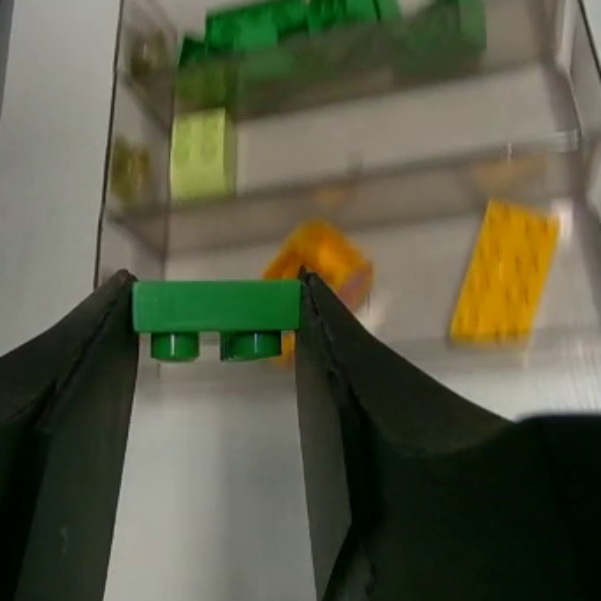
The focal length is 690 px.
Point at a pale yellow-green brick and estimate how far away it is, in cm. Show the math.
Position in the image: (202, 144)
Opposite edges: (171, 154), (234, 154)
Apparent size = 234 - 171 = 63 px
Actual size: about 3.5 cm
Distance from the camera = focal length * actual size / apparent size = 690 * 3.5 / 63 = 38.3 cm
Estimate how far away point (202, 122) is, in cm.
38.8
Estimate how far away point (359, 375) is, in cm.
9.0
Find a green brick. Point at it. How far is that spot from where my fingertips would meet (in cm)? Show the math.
Where the fingertips would meet: at (219, 289), depth: about 14.9 cm
Green brick: at (167, 306), depth: about 12.8 cm
Ahead = object depth - fingertip depth = 12.8 - 14.9 = -2.1 cm
Right of the fingertips: about -0.9 cm
Down from the fingertips: about 0.1 cm
Straight-line distance = sqrt(ahead^2 + right^2 + down^2) = sqrt((-2.1)^2 + (-0.9)^2 + 0.1^2) = 2.3 cm
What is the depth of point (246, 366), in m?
0.34
